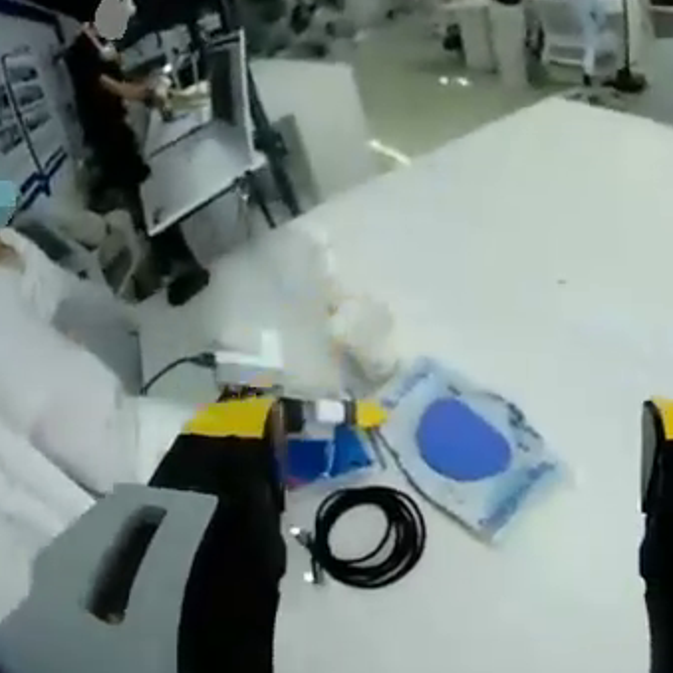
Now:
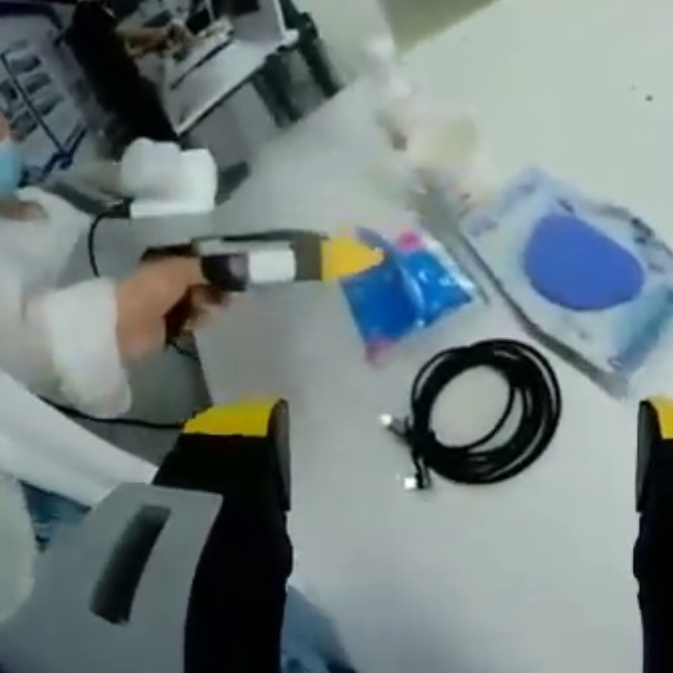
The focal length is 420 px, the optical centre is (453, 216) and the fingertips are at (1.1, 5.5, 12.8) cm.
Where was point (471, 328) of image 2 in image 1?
[367, 481]
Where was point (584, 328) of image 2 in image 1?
[460, 495]
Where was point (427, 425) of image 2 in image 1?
[325, 540]
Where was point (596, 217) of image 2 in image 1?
[478, 402]
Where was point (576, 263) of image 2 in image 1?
[457, 440]
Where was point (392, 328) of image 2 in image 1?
[306, 473]
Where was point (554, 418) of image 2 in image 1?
[419, 549]
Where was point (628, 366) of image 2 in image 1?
[492, 526]
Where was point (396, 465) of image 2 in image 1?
[299, 563]
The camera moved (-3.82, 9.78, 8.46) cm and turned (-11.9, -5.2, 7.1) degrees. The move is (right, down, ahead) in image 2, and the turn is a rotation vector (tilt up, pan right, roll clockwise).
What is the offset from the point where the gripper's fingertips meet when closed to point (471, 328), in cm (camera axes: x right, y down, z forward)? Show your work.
Match in image 1: (367, 481)
Lens distortion: too large to triangulate
Depth by eye ≈ 33.2 cm
Right of the camera ≈ 1.5 cm
Down from the camera ≈ 9.1 cm
Offset = (right, down, depth) - fingertips = (1.5, 9.1, 33.2) - (1.1, 5.5, 12.8) = (0.4, 3.6, 20.4) cm
Is that point where the fingertips would close? no
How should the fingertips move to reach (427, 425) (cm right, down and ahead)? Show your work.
Match in image 1: (325, 540)
Lens distortion: too large to triangulate
Depth by eye ≈ 27.3 cm
Right of the camera ≈ -1.8 cm
Down from the camera ≈ 14.9 cm
Offset = (right, down, depth) - fingertips = (-1.8, 14.9, 27.3) - (1.1, 5.5, 12.8) = (-2.9, 9.4, 14.5) cm
Is that point where the fingertips would close? no
